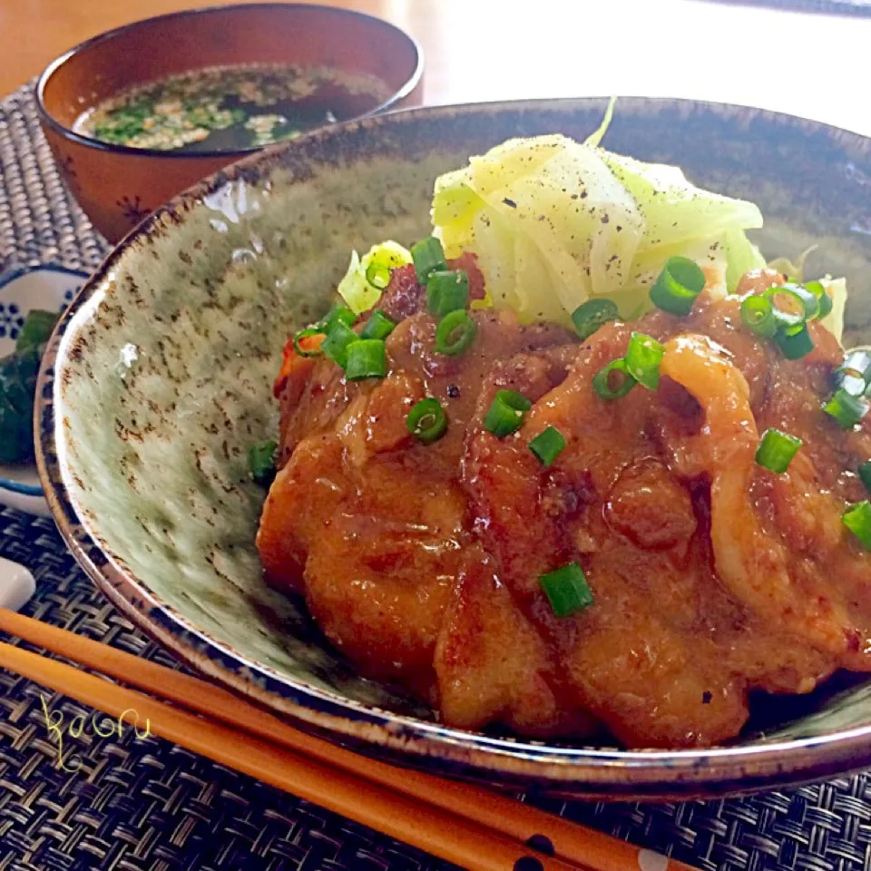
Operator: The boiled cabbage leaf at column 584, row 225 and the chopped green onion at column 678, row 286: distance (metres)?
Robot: Roughly 0.024 m
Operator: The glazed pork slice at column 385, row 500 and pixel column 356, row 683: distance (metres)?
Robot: Roughly 0.036 m
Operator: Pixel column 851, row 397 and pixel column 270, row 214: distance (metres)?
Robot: Roughly 0.147 m
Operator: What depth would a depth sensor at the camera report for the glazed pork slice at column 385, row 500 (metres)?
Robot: Roughly 0.265 m
